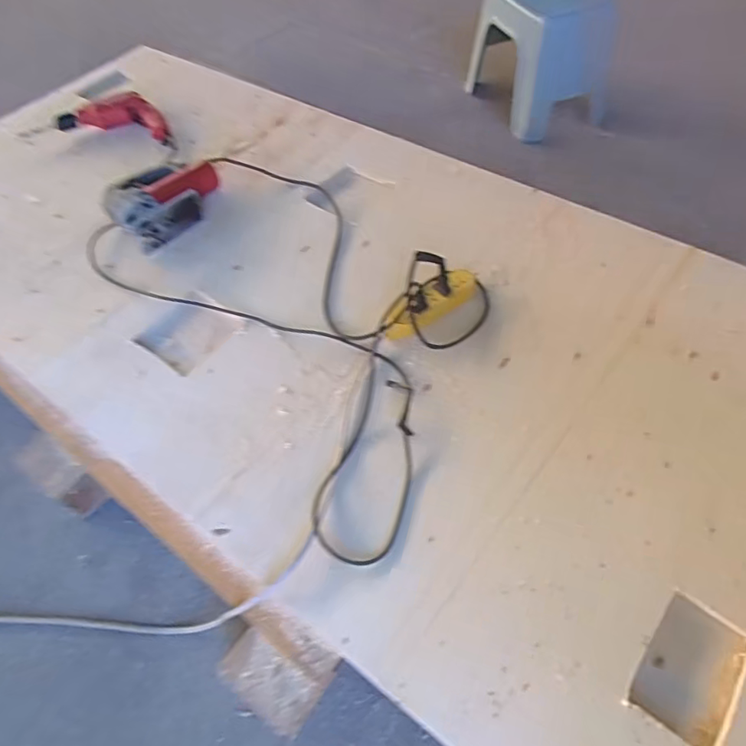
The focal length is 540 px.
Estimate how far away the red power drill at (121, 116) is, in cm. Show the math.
Edges: (55, 118), (173, 137)
Real size ≈ 29.9 cm
Apparent size = √((173 - 55)² + (137 - 118)²) = 120 px
Distance = focal length · real size / apparent size = 540 · 29.9 / 120 = 134.6 cm
